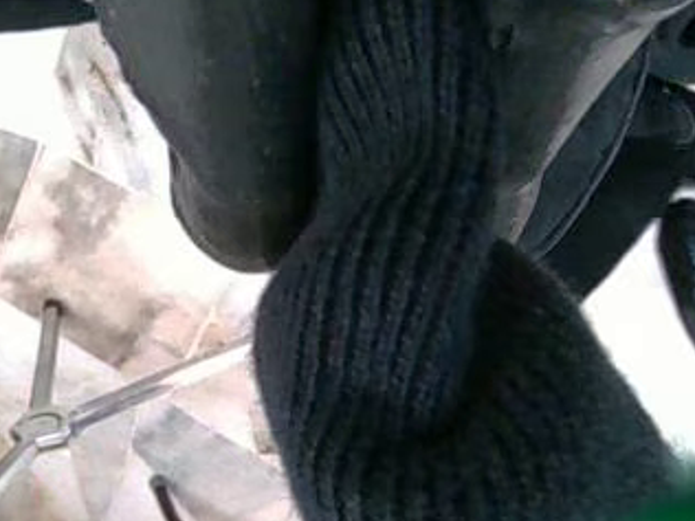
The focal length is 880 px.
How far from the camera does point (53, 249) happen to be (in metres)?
1.167

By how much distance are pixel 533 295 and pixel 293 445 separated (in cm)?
2.0

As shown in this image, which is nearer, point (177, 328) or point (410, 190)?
point (410, 190)

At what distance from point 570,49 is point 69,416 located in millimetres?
980

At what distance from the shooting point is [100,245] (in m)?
1.138

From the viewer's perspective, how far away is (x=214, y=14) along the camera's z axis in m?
0.057

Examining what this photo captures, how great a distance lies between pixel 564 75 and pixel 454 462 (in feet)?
0.094

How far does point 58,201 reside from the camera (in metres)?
1.133

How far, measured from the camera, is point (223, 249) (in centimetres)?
8.2

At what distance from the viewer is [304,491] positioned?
0.060 meters

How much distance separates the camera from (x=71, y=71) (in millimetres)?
1047

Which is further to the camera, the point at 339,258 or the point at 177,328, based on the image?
the point at 177,328

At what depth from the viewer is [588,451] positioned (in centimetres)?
6.3

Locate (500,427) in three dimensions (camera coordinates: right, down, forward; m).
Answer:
(0.010, 0.011, 0.060)

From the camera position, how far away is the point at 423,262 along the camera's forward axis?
0.189ft

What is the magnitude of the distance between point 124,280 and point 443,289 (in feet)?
3.716

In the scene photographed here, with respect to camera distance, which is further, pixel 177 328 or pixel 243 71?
pixel 177 328

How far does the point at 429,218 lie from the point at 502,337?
0.010 meters

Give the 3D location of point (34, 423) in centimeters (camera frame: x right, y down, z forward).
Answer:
(-35.5, 18.4, 96.4)

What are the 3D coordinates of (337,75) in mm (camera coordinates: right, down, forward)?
(-1, -12, 61)

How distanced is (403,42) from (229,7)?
0.011m
